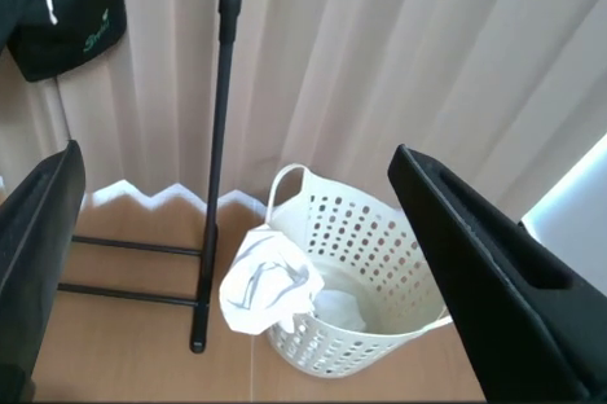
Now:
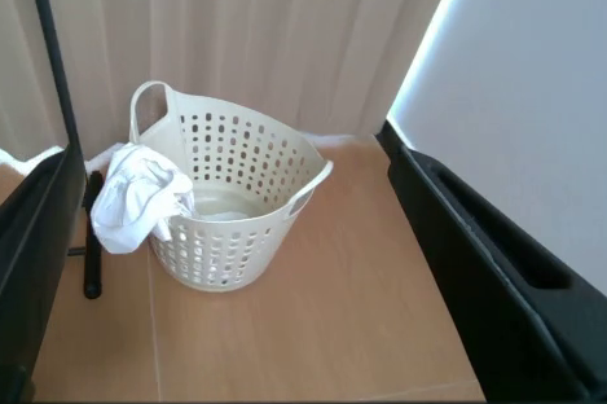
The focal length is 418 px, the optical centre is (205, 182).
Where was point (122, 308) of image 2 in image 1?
[223, 369]
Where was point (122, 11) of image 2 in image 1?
[273, 86]
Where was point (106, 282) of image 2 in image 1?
[211, 339]
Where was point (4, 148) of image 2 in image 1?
[131, 181]
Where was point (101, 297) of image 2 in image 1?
[205, 353]
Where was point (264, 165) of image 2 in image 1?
[386, 257]
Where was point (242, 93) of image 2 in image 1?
[368, 172]
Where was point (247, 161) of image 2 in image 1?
[368, 248]
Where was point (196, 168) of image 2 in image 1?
[312, 243]
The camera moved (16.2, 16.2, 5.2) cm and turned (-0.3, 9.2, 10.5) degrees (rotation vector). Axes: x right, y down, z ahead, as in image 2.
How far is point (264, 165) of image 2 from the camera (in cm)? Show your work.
Match in image 1: (386, 257)
Lens distortion: small
Corrected for the turn = (386, 257) rotated by (0.3, -9.2, -10.5) degrees = (321, 224)
Disparity in y = 224 - 165 = 59 px
Pixels from centre = 224 - 182 = 42 px
Depth = (focal length * move down - pixels from centre * move ahead) / disparity = (418 * 16.2 - 42 * 5.2) / 59 = (6771.6 - 218.4) / 59 = 6553.2 / 59 = 111.1 cm
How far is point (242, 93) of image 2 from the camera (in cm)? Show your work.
Match in image 1: (368, 172)
Lens distortion: small
Corrected for the turn = (368, 172) rotated by (0.3, -9.2, -10.5) degrees = (291, 148)
Disparity in y = 148 - 93 = 55 px
Pixels from centre = 148 - 182 = -34 px
Depth = (focal length * move down - pixels from centre * move ahead) / disparity = (418 * 16.2 - (-34) * 5.2) / 55 = (6771.6 - (-176.8)) / 55 = 6948.4 / 55 = 126.3 cm
